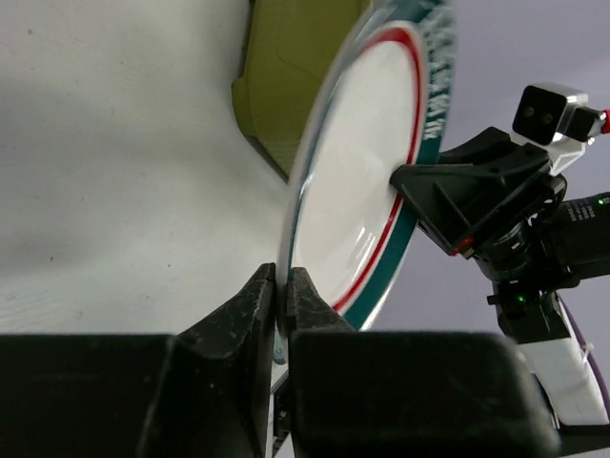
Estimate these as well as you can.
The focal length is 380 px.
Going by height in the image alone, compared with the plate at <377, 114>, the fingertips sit lower.
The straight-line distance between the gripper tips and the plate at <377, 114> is 12 cm.
